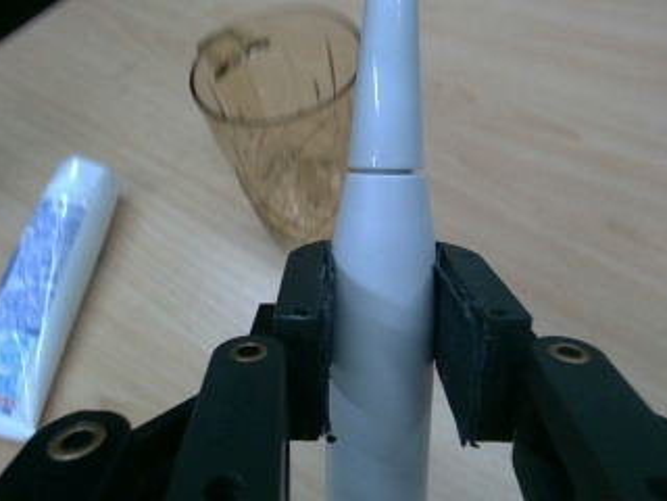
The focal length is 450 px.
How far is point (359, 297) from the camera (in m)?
0.091
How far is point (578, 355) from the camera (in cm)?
7.0
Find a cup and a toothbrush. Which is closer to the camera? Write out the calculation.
Cup: at (276, 63), depth ≈ 23.6 cm
Toothbrush: at (382, 239), depth ≈ 9.1 cm
Compare the depths: 9.1 < 23.6
Closer: toothbrush
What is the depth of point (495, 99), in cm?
30.4
